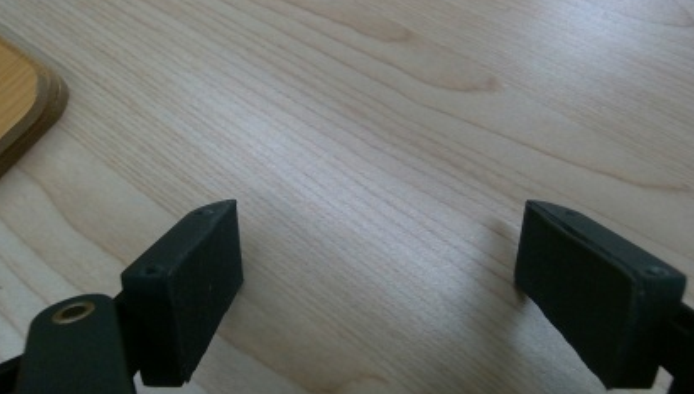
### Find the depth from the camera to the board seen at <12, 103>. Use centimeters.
11.2 cm

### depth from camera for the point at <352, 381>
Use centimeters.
9.4 cm

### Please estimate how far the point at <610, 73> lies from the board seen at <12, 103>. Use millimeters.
191 mm

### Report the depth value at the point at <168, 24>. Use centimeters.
12.9 cm

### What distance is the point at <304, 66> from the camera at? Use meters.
0.123 m

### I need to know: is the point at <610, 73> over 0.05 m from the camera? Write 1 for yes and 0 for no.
1

